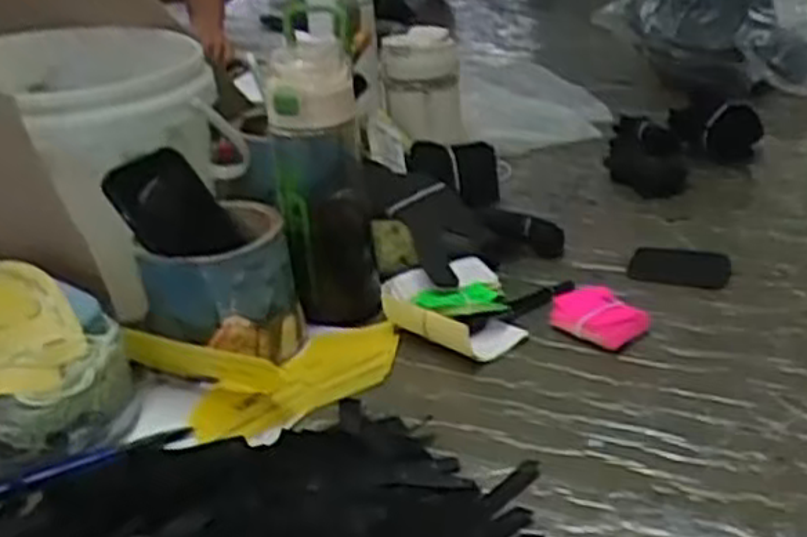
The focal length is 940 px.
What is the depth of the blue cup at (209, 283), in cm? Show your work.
Edges: (141, 281), (294, 281)
Actual span ≈ 11.5 cm
Span in pixels = 294 - 141 = 153 px
Depth = focal length · actual span / span in pixels = 940 · 11.5 / 153 = 70.7 cm
